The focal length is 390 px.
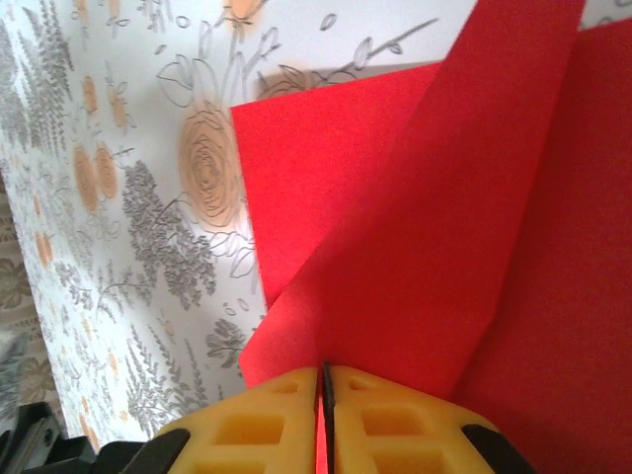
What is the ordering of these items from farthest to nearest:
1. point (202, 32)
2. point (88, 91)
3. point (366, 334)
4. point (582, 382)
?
point (88, 91) → point (202, 32) → point (366, 334) → point (582, 382)

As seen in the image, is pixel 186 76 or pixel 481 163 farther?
pixel 186 76

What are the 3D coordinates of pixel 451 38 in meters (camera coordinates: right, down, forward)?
(0.023, -0.034, 0.065)

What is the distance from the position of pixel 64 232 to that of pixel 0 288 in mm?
317

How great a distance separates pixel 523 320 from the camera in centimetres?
6.4

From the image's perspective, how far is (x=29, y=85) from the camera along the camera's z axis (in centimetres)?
28.6

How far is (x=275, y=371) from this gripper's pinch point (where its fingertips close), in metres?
0.02

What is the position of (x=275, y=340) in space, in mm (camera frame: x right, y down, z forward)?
(-11, 27, 100)

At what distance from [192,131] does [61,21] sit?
145mm

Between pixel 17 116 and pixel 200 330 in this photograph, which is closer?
pixel 200 330

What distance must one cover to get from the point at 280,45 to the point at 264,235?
4.8 centimetres

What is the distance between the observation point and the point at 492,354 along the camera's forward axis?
0.07 m

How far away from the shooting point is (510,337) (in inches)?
2.60

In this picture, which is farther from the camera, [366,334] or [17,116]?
[17,116]

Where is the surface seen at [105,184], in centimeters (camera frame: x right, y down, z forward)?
(-11.6, -2.9, 20.8)

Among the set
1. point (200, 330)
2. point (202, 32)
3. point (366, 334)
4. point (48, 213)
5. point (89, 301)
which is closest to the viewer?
point (366, 334)

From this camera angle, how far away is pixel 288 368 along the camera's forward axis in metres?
0.10

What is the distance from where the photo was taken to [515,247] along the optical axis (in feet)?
0.20

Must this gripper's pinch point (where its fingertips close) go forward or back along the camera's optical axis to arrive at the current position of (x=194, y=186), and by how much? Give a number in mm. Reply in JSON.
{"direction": "forward", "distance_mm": 45}

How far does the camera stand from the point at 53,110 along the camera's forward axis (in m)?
0.25

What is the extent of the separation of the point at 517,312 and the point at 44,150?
1.121 feet

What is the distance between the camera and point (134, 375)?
0.24 m

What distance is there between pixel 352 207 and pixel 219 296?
0.273 ft

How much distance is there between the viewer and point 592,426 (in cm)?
6.1

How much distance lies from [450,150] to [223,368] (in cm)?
12.6

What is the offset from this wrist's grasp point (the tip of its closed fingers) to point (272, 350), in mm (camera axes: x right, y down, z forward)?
(-14, -6, 8)

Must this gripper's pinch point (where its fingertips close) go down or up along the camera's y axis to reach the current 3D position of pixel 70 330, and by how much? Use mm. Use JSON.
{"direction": "down", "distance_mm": 55}
